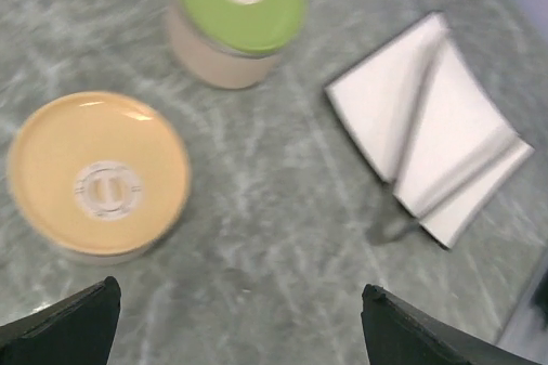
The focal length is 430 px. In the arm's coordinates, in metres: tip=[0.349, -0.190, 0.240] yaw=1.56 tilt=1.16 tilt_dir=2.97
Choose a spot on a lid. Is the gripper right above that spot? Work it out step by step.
Lid: pixel (100, 169)
Going straight down, the gripper lands at: (159, 325)
Error right in the picture ≈ -0.056 m
Error up in the picture ≈ 0.099 m
Picture right, in the arm's axes = (cos(yaw), sin(yaw)) = (cos(1.56), sin(1.56)) = (0.011, 1.000)
Picture up, in the arm's axes = (-sin(yaw), cos(yaw)) = (-1.000, 0.011)
Move = error right * picture right + error up * picture up = -0.056 * (0.011, 1.000) + 0.099 * (-1.000, 0.011) = (-0.100, -0.055) m
New position = tip + move = (0.349, -0.190) + (-0.100, -0.055) = (0.249, -0.245) m
Distance to move = sqrt((-0.100)^2 + (-0.055)^2) = 0.114 m
Lined up (within 0.02 m)? 0.114 >= 0.02, so no
